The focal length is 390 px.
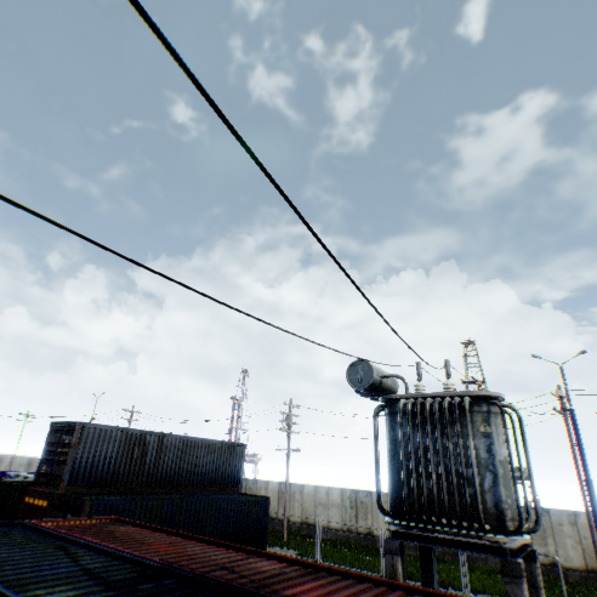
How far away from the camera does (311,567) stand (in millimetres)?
7807

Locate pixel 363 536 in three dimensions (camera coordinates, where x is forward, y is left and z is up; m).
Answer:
(28.99, -4.61, -17.35)

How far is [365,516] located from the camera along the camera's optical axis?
96.6 feet

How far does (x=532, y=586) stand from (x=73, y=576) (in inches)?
350

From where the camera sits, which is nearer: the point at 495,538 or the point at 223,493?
the point at 495,538

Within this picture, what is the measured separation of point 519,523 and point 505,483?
2.53ft

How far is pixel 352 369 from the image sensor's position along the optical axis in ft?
35.0

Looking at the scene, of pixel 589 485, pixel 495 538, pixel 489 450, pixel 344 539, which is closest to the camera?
pixel 495 538

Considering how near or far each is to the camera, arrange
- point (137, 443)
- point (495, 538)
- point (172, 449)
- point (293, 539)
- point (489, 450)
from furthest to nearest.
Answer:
point (293, 539), point (172, 449), point (137, 443), point (489, 450), point (495, 538)

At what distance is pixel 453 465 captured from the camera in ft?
27.4

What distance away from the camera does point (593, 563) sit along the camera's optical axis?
2240 cm

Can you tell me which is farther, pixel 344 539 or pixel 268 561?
pixel 344 539

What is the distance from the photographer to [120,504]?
1630 cm

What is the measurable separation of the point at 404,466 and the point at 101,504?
13.3m

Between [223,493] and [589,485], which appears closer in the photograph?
[589,485]

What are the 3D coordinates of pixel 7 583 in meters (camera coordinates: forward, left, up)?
(5.37, 4.15, -4.06)

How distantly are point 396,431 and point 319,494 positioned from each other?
25.5 metres

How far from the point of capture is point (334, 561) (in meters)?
22.3

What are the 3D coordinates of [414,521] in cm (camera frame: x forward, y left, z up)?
(885, -252, -491)

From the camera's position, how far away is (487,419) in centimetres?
887

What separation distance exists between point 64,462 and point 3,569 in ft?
43.2

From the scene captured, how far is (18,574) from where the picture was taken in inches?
227

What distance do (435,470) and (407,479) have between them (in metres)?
0.69
